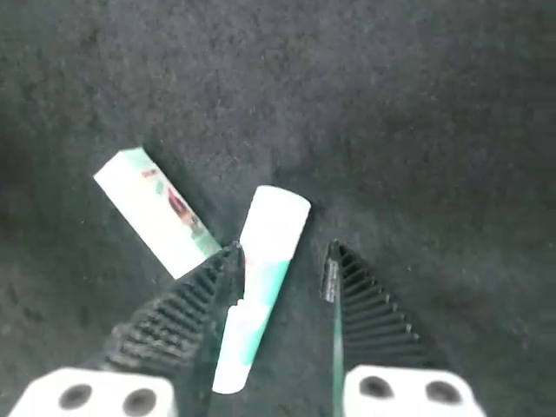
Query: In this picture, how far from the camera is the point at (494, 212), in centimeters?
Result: approximately 13.8 cm
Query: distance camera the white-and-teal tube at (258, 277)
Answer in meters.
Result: approximately 0.141 m
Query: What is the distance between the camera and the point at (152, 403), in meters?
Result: approximately 0.075 m
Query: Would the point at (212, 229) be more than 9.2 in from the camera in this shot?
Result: no
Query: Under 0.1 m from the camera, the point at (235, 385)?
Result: no
